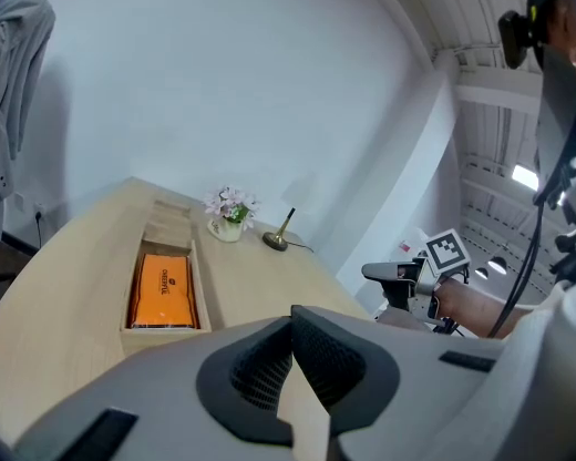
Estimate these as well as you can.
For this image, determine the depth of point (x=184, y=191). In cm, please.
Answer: 73.4 centimetres
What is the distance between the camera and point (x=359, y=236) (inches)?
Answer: 46.5 inches
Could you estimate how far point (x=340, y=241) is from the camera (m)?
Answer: 1.275 metres
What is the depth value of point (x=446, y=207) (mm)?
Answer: 2367 millimetres
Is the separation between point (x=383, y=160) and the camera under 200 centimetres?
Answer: yes
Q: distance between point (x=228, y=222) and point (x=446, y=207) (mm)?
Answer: 3650 millimetres
